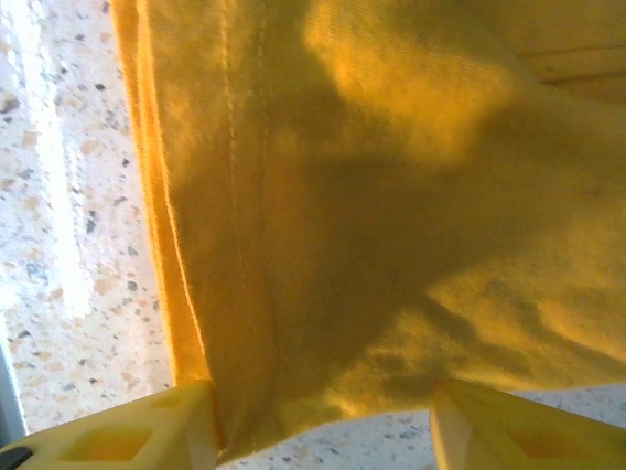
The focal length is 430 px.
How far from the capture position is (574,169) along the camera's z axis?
109mm

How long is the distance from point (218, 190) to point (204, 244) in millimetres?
11

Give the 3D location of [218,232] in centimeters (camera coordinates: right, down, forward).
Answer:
(-1.9, -0.1, 8.8)

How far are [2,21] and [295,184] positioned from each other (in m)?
0.062

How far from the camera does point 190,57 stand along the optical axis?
80 mm

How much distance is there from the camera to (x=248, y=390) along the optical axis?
0.317 ft

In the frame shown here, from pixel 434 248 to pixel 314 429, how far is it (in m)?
0.061

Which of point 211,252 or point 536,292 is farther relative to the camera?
point 536,292

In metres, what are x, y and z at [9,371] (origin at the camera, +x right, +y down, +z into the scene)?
(-0.070, 0.031, 0.099)

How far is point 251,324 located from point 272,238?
0.020 metres

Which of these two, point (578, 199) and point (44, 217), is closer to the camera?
point (44, 217)

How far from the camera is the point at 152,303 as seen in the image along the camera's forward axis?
10.1cm

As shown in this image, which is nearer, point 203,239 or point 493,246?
point 203,239

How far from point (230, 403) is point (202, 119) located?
0.059 m

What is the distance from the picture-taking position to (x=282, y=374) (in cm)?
10.5

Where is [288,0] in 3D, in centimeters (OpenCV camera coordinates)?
(-0.5, -4.5, 8.4)

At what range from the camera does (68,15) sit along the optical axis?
3.21 inches

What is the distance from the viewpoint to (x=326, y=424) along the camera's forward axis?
0.398 feet

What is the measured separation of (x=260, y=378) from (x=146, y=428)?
3.3 cm

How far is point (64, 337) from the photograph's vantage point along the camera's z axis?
0.099m

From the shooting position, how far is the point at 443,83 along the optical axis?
0.303 ft
